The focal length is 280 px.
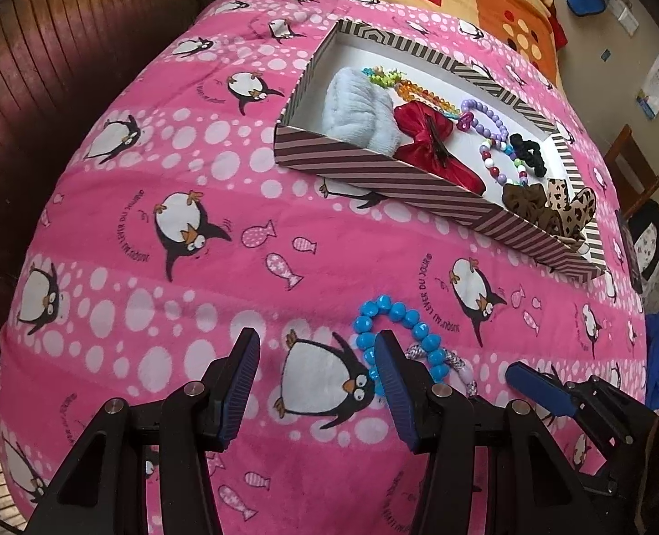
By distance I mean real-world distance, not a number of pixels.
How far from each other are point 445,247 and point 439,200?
0.107ft

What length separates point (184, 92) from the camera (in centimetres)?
18.0

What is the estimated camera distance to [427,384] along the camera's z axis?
8.3cm

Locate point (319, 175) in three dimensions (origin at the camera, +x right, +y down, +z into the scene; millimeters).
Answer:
(-6, -61, 179)

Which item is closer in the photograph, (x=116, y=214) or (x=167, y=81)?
(x=116, y=214)

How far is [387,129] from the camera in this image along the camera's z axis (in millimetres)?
158

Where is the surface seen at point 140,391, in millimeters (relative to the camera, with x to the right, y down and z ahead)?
(-97, 65, 111)

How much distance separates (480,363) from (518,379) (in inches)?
1.26

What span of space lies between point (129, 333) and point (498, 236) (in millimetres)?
253

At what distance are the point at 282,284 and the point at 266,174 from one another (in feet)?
0.245

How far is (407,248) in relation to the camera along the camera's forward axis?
0.174m

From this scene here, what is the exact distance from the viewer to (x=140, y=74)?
0.597 ft

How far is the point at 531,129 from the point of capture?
0.937ft

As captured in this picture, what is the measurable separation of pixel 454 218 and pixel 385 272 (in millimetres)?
70

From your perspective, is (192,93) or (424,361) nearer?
(424,361)

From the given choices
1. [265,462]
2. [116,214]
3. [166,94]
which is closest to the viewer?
[265,462]

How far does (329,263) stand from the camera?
16.0 centimetres

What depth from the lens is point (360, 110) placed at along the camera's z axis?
150mm

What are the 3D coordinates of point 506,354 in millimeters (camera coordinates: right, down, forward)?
(126, 61, 165)

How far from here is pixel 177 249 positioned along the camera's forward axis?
0.143 m

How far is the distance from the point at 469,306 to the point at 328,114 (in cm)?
15.8

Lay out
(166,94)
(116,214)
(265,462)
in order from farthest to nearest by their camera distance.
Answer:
1. (166,94)
2. (116,214)
3. (265,462)

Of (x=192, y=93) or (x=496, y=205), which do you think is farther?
(x=192, y=93)
